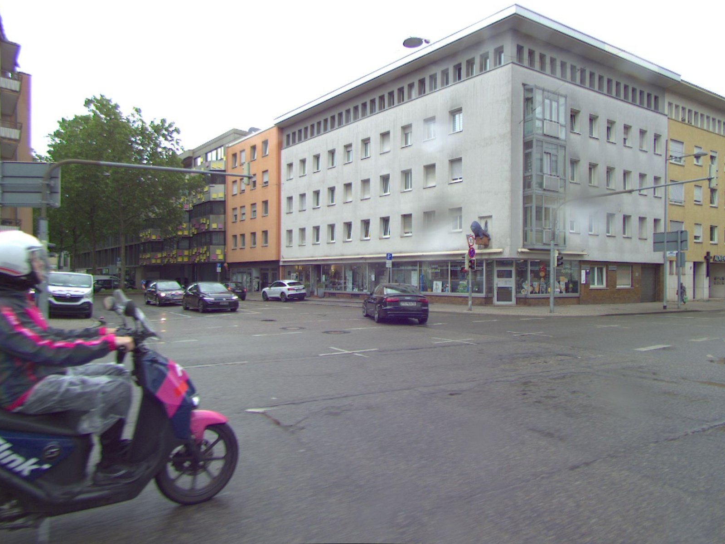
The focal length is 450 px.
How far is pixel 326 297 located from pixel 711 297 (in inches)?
1145

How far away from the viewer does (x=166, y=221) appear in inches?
1814

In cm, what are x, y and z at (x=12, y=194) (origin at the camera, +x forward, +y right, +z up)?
(1412, -1120, 238)

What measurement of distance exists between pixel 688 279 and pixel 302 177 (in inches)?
1307

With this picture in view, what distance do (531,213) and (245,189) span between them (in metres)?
30.3

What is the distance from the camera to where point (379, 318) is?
15.8 meters

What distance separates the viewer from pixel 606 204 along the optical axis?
97.4 feet

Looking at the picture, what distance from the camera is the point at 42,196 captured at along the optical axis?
14055mm

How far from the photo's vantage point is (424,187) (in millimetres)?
29231

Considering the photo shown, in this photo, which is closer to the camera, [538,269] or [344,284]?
[538,269]

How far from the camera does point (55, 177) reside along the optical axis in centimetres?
1437

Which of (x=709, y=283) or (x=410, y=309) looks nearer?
(x=410, y=309)

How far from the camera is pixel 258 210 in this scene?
43844 millimetres

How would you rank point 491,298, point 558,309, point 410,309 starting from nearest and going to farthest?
point 410,309
point 558,309
point 491,298

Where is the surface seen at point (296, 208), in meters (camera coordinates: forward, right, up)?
(39.76, -5.96, 5.46)

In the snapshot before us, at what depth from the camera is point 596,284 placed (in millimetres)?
29643

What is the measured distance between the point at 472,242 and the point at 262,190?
24029 millimetres

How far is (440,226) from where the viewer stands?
28.3 meters

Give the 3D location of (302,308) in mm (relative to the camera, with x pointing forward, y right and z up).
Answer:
(20750, -2841, -1615)

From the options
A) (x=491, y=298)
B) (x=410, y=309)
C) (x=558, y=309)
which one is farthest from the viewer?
(x=491, y=298)

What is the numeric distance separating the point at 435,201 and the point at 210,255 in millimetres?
30881

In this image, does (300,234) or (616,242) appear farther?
(300,234)

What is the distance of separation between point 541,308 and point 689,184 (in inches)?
897
